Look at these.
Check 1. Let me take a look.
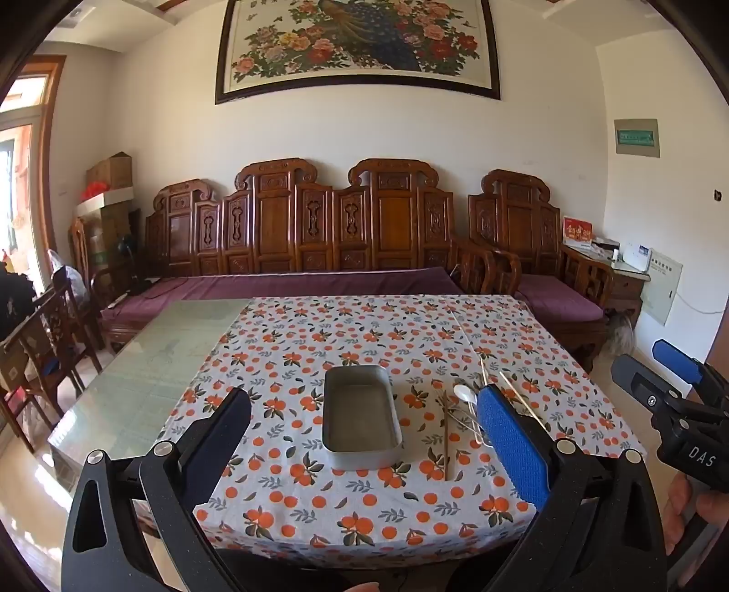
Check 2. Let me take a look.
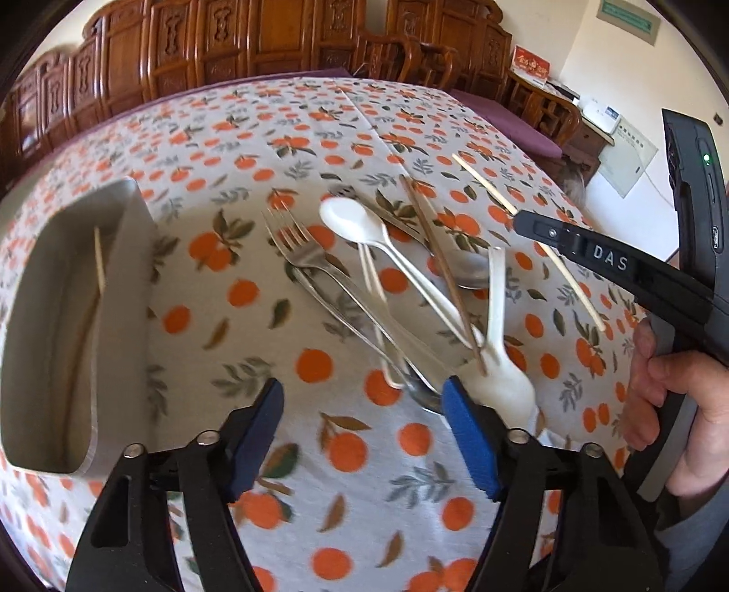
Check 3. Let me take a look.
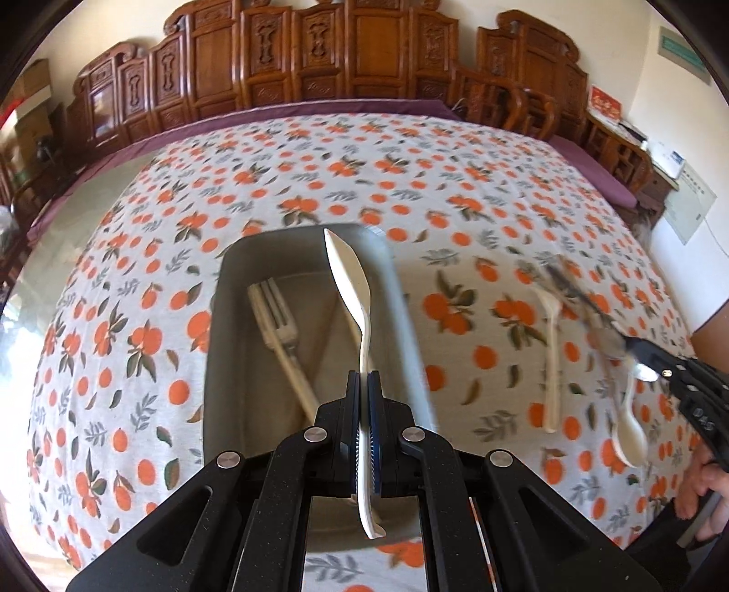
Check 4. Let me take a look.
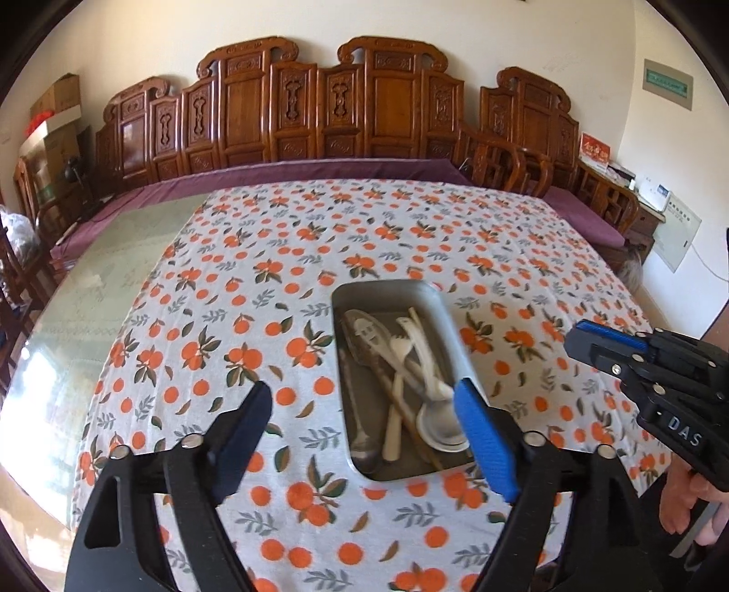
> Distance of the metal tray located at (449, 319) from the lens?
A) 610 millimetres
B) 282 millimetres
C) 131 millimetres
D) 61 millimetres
B
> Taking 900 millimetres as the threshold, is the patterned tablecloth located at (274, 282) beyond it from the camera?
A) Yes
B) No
B
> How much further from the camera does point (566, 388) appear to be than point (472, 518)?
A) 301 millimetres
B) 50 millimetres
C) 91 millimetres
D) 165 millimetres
C
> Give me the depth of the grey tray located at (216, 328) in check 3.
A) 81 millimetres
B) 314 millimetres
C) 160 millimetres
C
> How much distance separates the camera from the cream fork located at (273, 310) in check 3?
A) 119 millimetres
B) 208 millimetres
B
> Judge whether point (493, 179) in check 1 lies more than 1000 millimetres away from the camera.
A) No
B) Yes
B
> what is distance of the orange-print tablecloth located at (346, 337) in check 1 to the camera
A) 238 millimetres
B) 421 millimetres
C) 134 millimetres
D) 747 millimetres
D
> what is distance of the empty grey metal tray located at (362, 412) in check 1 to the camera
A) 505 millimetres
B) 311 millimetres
A
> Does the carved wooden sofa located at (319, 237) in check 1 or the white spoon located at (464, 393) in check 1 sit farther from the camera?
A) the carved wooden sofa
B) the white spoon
A
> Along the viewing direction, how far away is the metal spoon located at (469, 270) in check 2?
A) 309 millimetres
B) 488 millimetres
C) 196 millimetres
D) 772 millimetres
C
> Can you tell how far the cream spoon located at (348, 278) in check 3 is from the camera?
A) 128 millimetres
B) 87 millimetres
A
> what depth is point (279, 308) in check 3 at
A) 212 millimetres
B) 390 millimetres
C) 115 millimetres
A
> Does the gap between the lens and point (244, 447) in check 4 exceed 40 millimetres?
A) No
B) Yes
B
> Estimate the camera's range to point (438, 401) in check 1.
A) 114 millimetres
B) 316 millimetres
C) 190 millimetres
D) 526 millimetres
D
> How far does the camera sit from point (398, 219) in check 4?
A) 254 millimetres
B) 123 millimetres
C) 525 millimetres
C
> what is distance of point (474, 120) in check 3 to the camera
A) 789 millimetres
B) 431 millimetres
A
